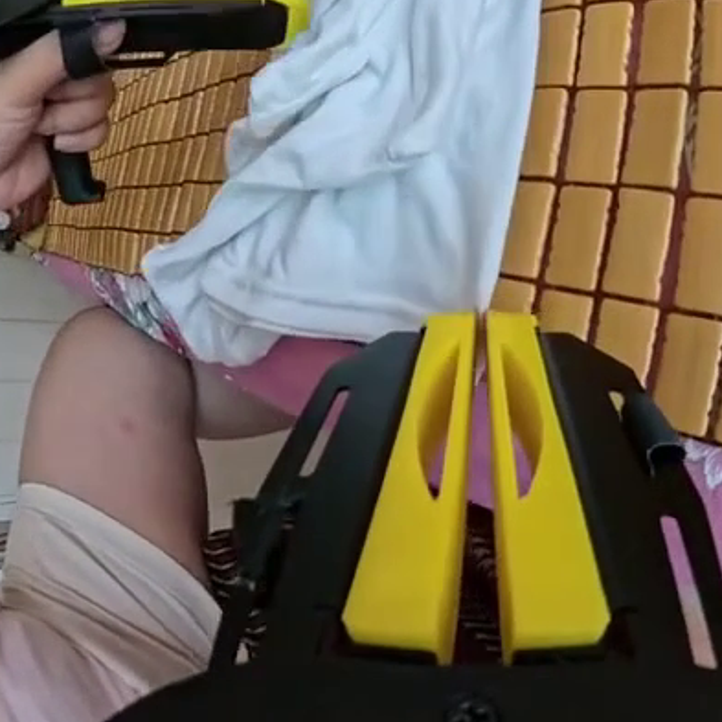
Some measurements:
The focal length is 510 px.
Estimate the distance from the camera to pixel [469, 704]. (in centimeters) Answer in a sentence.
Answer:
Seen from the camera, pixel [469, 704] lies at a depth of 4.8 centimeters.
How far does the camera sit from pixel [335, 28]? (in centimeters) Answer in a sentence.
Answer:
In this image, the depth of pixel [335, 28] is roughly 20.6 centimeters.
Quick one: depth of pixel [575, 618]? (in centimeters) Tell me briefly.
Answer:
The camera depth at pixel [575, 618] is 5.7 centimeters.
